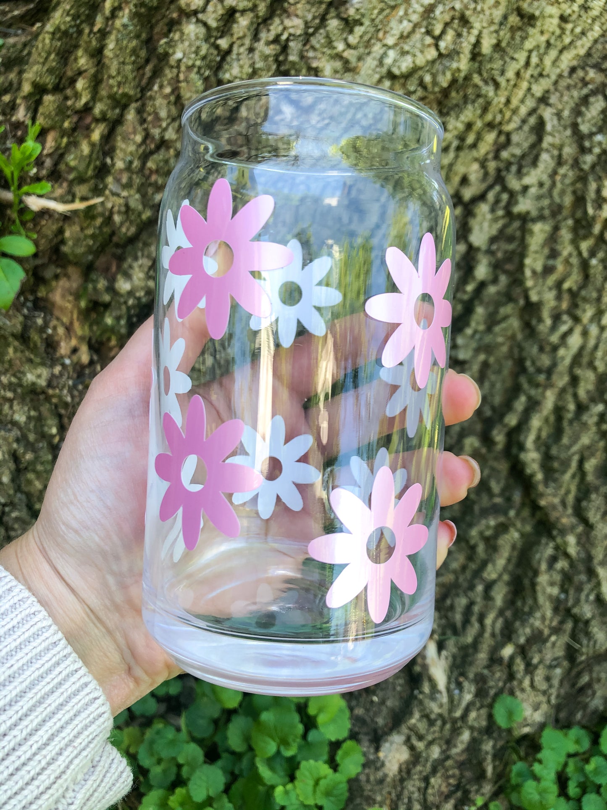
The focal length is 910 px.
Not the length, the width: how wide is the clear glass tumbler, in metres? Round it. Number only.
0.07
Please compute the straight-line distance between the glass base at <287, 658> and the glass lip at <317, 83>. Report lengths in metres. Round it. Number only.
0.14
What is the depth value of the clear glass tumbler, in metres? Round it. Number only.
0.21
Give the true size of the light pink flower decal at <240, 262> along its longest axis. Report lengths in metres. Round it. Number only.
0.04
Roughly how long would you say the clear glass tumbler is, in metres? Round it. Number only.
0.15
